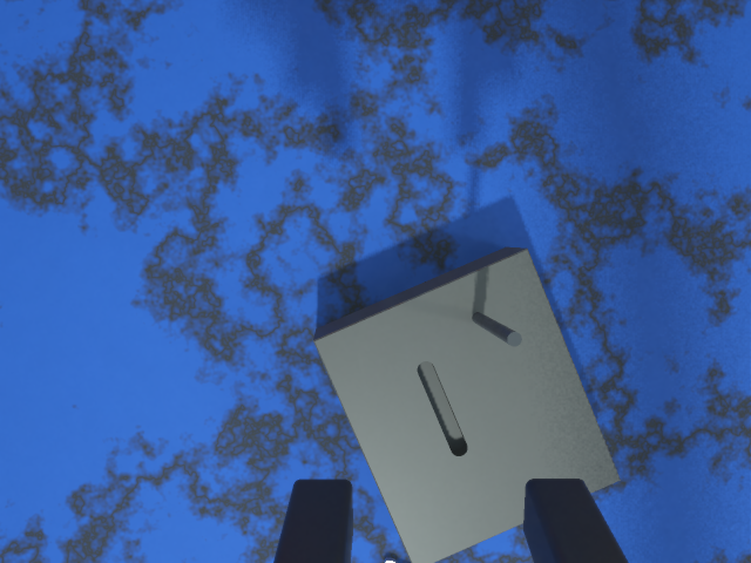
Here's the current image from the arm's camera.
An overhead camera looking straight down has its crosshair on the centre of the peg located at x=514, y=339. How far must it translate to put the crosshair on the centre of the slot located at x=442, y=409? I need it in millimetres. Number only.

37

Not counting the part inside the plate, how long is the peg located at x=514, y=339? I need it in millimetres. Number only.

49

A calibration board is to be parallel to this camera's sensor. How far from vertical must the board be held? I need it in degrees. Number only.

85

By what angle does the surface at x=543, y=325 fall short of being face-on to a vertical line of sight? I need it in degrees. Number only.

0

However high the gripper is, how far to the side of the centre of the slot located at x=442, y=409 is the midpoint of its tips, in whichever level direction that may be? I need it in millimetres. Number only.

20

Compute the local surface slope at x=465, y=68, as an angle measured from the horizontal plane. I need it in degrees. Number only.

0

